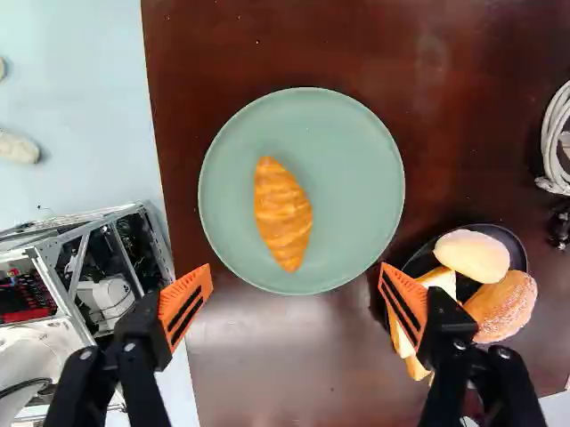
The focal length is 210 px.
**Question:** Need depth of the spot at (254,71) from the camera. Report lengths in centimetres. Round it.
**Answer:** 22

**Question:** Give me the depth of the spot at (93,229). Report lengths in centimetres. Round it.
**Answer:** 60

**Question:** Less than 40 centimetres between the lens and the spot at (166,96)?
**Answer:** yes

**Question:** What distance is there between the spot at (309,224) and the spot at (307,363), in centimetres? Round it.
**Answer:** 26

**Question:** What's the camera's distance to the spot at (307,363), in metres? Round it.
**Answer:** 0.36

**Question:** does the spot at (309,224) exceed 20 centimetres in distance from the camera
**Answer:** yes

